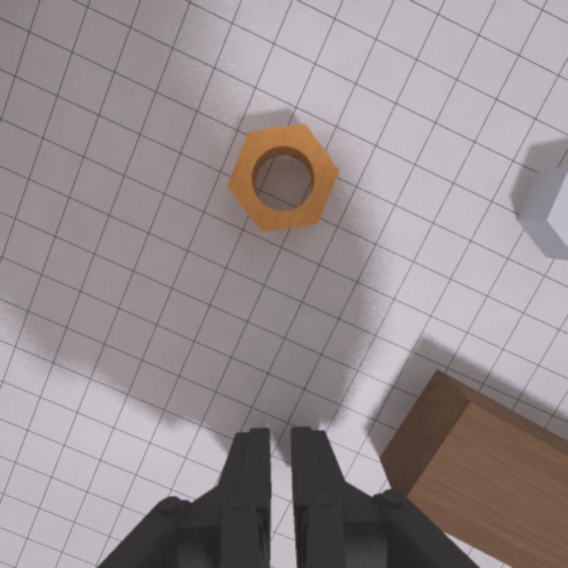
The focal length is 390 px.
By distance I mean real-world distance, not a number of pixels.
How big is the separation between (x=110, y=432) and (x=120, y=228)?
0.066 meters

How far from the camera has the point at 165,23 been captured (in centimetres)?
10.8

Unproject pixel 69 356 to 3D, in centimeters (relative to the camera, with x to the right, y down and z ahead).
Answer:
(-6.8, 2.3, 12.4)

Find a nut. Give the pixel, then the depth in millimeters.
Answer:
[276,146], 100 millimeters

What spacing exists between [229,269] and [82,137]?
0.057 metres

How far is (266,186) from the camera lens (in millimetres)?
115

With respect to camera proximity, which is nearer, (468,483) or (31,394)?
(468,483)

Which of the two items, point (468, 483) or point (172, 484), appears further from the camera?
point (172, 484)

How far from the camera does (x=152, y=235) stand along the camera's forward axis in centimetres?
11.7

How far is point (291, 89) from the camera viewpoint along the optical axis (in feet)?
0.363

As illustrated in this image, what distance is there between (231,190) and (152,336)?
53 mm

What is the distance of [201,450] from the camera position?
128mm

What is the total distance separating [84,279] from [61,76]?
0.191ft

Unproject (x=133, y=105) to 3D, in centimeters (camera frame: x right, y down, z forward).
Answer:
(-4.3, -5.1, 11.2)

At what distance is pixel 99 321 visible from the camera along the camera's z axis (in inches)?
4.79

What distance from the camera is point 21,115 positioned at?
0.112m

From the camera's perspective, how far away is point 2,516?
13.3cm
